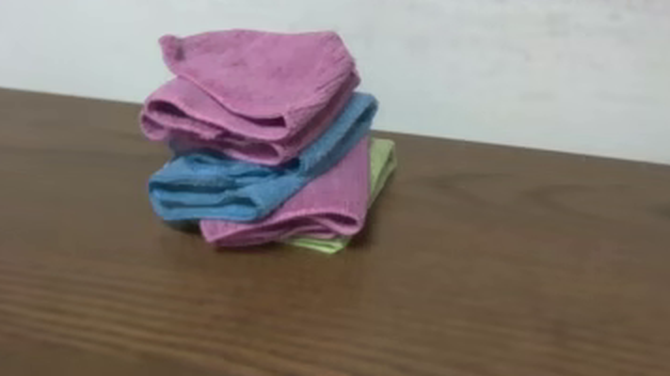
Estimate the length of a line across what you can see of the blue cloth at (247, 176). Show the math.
Physical size: about 15.6 cm
Endpoints: (156, 209), (360, 137)
Size in the image = sqrt((360 - 156)^2 + (209 - 137)^2) = 216 px
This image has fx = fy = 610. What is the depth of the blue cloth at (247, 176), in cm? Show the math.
Distance from the camera = focal length * physical size / size in the image = 610 * 15.6 / 216 = 44.1 cm
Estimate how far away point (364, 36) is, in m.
0.623
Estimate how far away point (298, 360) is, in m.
0.342
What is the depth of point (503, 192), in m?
0.528
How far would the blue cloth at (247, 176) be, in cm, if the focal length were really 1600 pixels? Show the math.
Distance from the camera = focal length * physical size / size in the image = 1600 * 15.6 / 216 = 115.6 cm
